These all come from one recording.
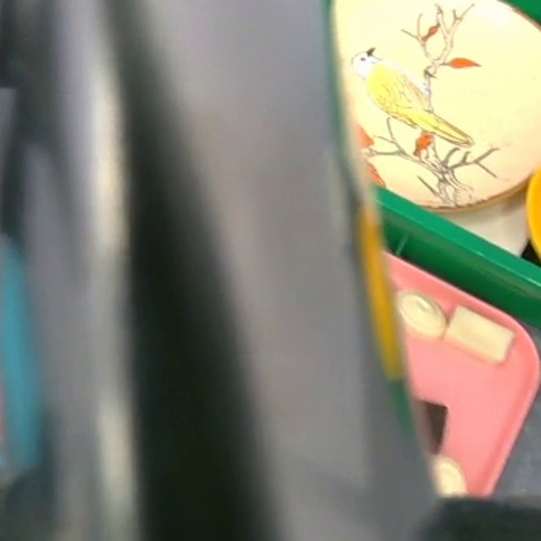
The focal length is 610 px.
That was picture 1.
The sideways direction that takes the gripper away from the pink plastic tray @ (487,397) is left.
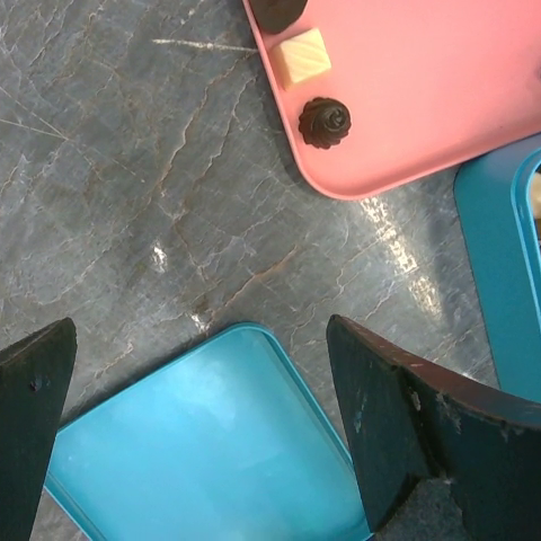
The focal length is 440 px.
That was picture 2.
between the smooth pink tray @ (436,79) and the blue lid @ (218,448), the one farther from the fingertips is the smooth pink tray.
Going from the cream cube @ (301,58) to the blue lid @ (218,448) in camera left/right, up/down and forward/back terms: 4.4 centimetres left, 23.7 centimetres down and 6.3 centimetres forward.
